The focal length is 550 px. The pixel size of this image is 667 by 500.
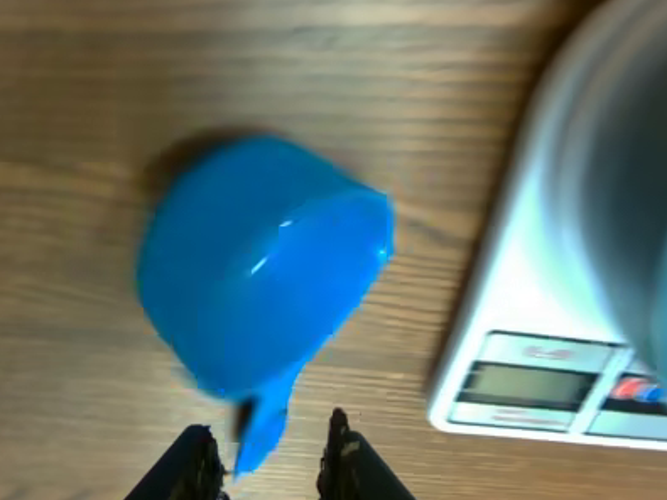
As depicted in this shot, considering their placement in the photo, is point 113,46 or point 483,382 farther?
point 483,382

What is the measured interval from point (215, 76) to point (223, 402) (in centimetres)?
14.6

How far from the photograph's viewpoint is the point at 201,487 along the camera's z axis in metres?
0.08

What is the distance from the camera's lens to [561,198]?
0.694ft

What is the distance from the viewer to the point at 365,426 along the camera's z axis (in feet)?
0.90

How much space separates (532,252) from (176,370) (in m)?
0.16

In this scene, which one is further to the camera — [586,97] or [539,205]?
[539,205]

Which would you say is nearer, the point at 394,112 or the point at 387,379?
the point at 394,112

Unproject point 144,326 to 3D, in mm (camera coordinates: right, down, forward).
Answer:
(-83, 34, 232)

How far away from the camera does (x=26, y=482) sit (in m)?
0.25

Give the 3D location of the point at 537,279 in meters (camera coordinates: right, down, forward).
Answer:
(0.083, 0.012, 0.234)

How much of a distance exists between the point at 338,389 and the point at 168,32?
6.78 inches

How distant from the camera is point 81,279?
220 millimetres

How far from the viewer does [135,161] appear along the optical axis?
20.7 cm

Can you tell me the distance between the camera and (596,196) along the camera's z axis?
18.7cm

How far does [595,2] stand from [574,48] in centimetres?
2.9

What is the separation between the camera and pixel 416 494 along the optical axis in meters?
0.30

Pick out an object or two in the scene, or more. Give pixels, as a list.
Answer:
- scoop (254, 277)
